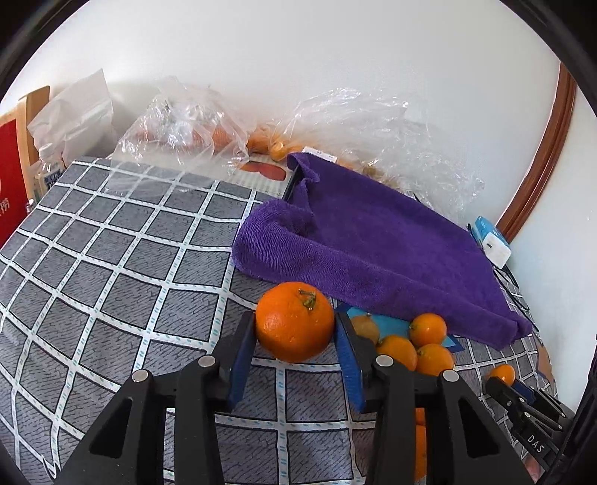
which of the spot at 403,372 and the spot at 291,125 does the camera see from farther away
spot at 291,125

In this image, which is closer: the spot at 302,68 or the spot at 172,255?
spot at 172,255

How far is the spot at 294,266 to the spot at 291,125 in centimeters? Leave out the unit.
29

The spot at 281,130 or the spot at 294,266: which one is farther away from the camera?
spot at 281,130

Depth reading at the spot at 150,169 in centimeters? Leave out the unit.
21

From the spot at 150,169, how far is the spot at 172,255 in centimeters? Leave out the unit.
13

